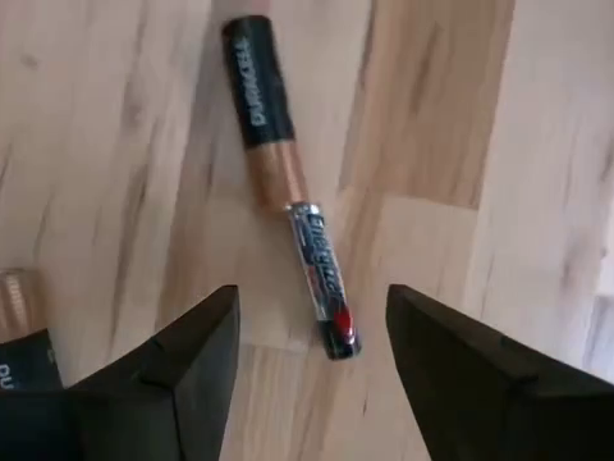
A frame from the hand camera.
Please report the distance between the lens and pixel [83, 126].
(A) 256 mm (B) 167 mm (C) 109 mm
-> (C) 109 mm
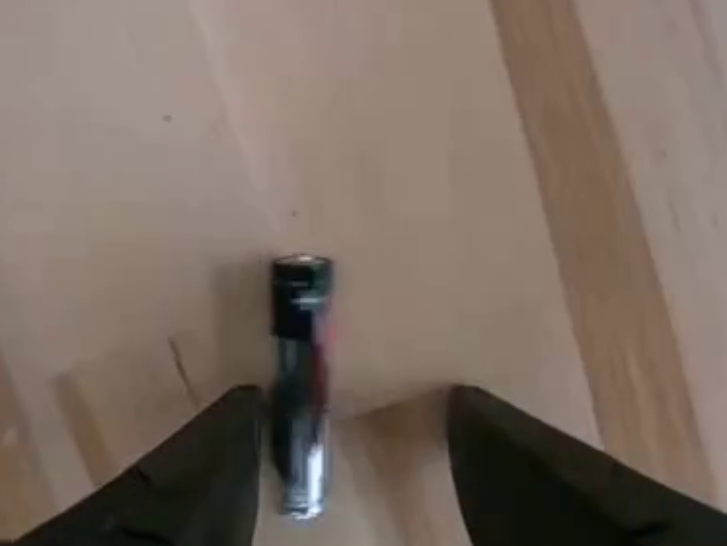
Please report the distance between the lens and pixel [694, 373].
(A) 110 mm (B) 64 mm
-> (A) 110 mm
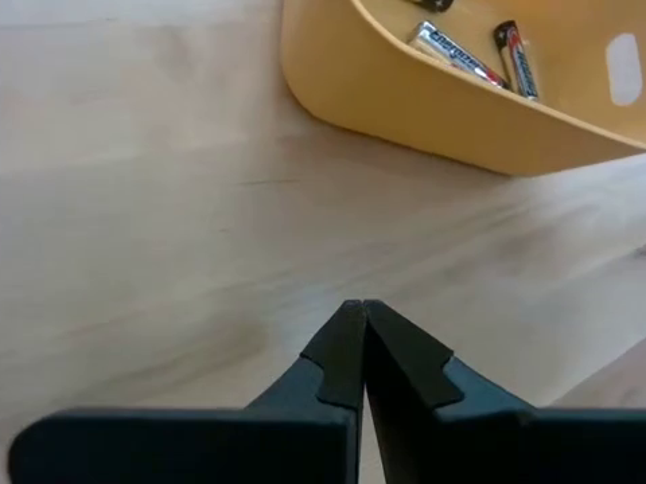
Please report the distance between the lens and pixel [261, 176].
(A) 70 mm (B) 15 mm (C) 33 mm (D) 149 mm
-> (D) 149 mm
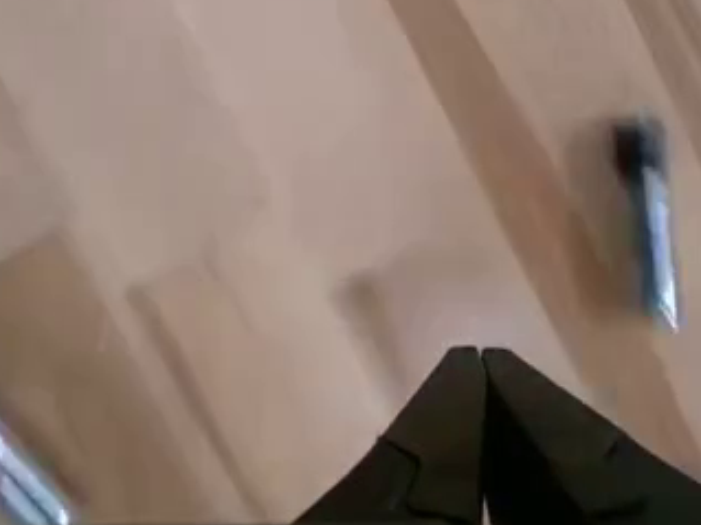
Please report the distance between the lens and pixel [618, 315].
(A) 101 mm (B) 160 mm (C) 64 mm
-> (B) 160 mm
